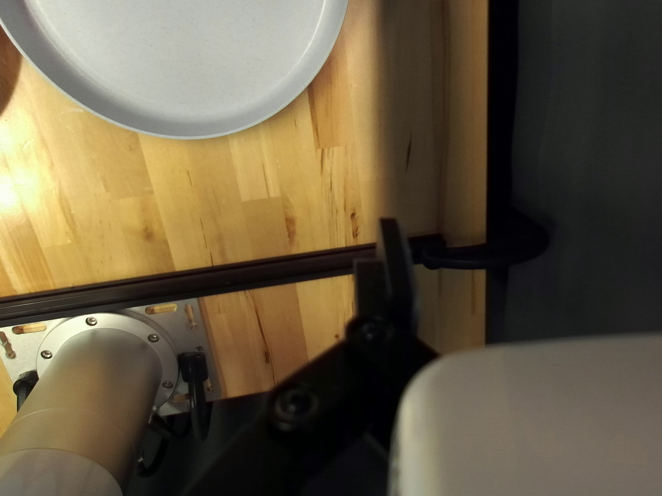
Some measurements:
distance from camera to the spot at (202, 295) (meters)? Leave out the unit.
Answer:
0.440
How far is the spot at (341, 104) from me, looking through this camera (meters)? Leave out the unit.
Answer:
0.403
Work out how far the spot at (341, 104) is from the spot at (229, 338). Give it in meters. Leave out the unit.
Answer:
0.247
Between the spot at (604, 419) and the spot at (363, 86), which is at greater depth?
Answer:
spot at (363, 86)
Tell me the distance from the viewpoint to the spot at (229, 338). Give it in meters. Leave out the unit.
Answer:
0.480
